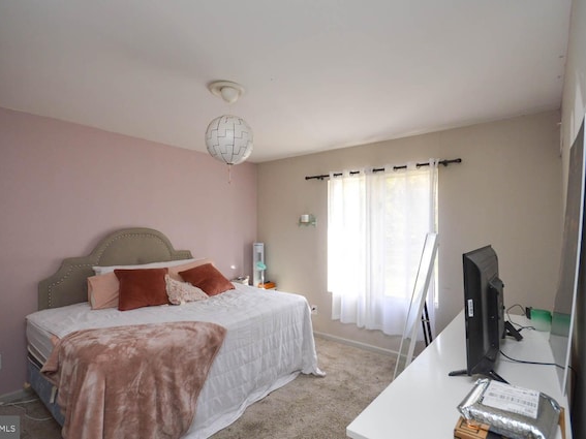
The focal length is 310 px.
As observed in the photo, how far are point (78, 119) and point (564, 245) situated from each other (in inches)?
145

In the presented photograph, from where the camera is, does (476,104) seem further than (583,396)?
Yes

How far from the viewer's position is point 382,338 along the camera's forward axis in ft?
12.1

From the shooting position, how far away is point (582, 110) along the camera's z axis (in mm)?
1235

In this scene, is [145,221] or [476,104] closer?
[476,104]

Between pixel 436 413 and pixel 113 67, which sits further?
pixel 113 67

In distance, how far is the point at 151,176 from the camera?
359 centimetres

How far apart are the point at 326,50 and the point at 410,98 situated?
1.02 meters

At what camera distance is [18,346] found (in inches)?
103

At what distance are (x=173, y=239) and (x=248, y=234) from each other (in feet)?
4.12

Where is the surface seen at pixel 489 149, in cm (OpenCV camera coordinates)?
(185, -66, 306)

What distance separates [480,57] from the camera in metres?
1.93

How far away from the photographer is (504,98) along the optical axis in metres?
2.54

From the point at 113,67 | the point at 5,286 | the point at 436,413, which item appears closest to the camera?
the point at 436,413

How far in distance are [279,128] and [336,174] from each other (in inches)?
43.3

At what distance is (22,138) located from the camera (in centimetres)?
266

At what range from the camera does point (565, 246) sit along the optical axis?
138 centimetres

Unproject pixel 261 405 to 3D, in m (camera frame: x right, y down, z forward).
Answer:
(-0.26, 1.51, 2.54)

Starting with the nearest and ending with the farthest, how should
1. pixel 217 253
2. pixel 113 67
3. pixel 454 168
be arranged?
pixel 113 67 < pixel 454 168 < pixel 217 253

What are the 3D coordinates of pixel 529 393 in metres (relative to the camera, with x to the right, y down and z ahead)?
(0.71, 0.52, 0.97)

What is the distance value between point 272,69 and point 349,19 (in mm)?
625

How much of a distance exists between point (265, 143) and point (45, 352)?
2833 mm

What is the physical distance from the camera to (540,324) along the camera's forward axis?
1988 mm
